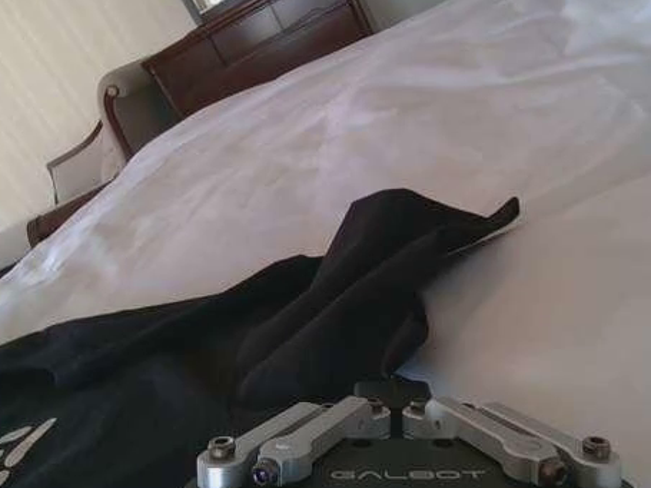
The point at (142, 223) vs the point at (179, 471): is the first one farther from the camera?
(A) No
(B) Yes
(B) Yes
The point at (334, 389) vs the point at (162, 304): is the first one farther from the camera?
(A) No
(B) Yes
(A) No
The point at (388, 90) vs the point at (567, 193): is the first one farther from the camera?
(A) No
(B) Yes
(B) Yes
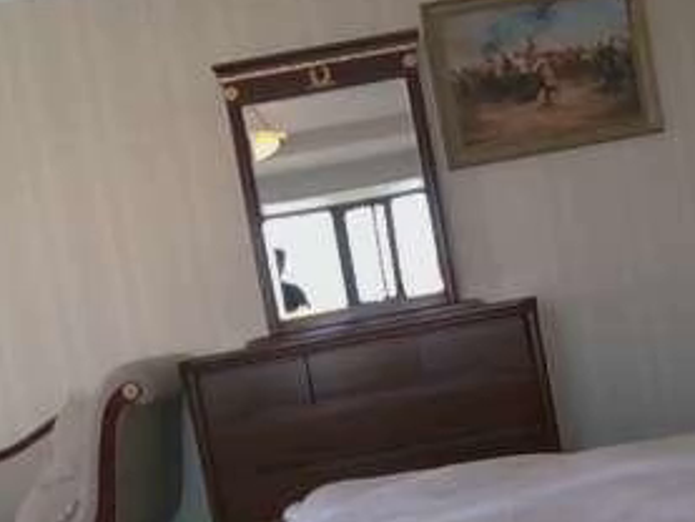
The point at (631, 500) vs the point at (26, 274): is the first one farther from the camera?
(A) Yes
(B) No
(B) No
